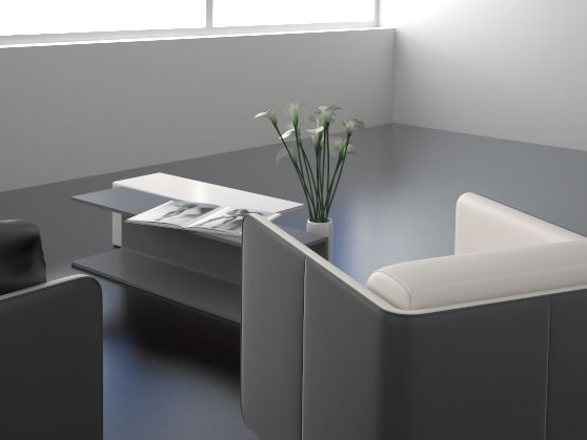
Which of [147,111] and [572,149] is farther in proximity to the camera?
[572,149]

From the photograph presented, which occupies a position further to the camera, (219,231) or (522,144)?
(522,144)

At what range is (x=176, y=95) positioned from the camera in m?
6.53

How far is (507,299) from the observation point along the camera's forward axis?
6.48 ft

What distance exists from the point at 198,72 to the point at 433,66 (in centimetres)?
239

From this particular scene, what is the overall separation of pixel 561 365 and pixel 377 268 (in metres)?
2.28

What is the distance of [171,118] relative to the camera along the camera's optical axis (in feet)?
21.5

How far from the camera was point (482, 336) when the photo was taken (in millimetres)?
1958

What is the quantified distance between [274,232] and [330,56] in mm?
5382

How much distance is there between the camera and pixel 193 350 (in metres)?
3.43

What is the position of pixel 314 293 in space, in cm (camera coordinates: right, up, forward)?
(5, -17, 223)

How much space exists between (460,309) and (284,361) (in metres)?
0.65

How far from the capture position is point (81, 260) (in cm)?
435

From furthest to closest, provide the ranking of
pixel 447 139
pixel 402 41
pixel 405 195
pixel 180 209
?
pixel 402 41
pixel 447 139
pixel 405 195
pixel 180 209

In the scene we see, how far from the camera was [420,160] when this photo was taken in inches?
267

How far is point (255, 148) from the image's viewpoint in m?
7.14

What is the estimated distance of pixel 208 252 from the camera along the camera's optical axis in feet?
13.6

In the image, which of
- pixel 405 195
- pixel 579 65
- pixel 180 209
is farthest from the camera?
pixel 579 65

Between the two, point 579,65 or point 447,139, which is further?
point 447,139

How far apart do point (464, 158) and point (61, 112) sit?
2914 mm

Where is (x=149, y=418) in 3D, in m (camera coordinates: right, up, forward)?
(-0.43, -0.58, 2.93)

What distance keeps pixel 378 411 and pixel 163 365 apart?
1466 mm

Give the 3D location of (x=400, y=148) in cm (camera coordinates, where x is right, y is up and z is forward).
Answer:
(83, 55, 721)
